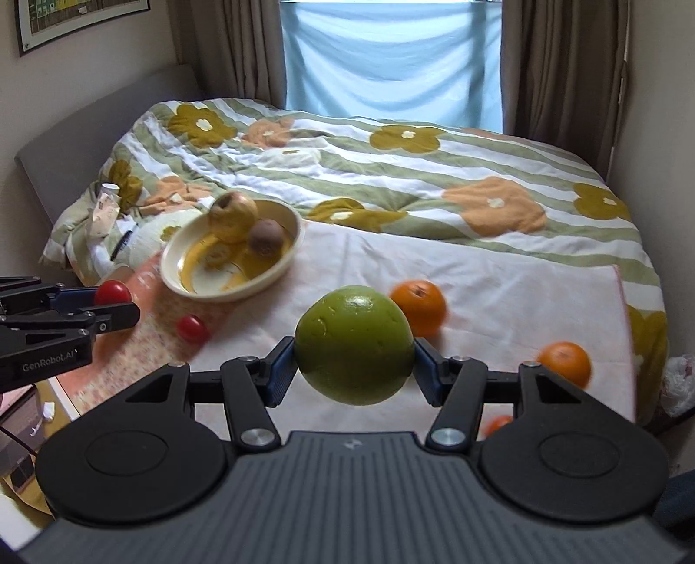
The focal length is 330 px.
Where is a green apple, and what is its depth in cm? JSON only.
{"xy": [353, 339], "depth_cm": 11.5}
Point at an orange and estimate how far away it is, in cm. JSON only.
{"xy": [421, 300], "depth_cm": 29.2}
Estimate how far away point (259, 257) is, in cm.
41.0
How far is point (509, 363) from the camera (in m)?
0.279
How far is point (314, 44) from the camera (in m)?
1.379
